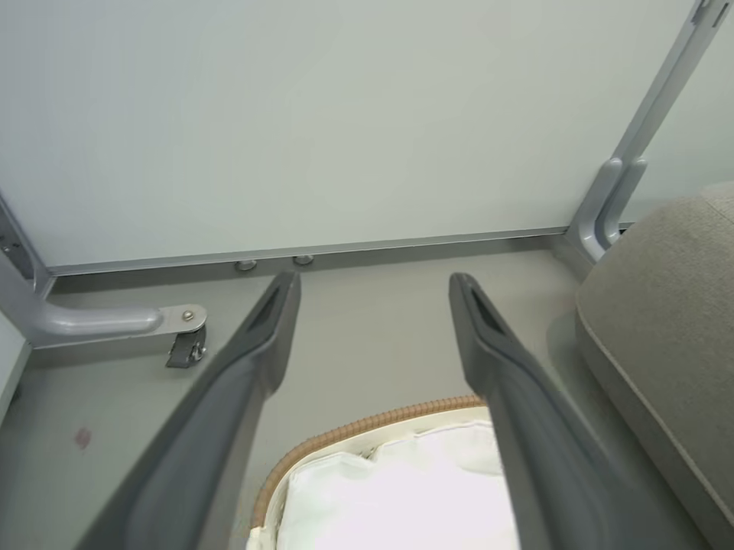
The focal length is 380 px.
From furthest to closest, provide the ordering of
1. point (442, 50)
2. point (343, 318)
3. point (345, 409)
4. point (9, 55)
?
1. point (343, 318)
2. point (345, 409)
3. point (442, 50)
4. point (9, 55)

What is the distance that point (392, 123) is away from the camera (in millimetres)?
514

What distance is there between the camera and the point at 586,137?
2.036 ft

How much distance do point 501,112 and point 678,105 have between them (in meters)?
0.355

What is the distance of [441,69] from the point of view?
47.7 centimetres

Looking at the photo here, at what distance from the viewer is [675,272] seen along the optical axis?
405 millimetres

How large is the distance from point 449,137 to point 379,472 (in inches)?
17.93

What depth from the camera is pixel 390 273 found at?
2.379ft

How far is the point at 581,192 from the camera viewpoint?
71.3cm

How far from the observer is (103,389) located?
1.641 ft

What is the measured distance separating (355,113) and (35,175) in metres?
0.406

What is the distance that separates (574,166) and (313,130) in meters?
0.476

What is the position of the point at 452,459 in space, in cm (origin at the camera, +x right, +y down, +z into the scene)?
(9.5, 20.5, 41.8)

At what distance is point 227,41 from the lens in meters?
0.394

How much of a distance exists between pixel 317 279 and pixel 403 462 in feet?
1.219

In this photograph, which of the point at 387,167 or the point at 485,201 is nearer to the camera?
the point at 387,167

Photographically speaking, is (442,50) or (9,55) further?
(442,50)

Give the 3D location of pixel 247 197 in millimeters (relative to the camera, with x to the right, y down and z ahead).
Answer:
(-172, -113, 537)

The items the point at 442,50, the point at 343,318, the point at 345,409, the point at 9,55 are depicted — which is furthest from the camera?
the point at 343,318

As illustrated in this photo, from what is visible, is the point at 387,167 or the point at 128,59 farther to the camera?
the point at 387,167

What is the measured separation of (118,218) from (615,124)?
0.794 meters

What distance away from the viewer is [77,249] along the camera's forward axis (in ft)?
1.718

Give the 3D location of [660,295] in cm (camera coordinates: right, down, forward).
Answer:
(33.6, 2.3, 42.0)
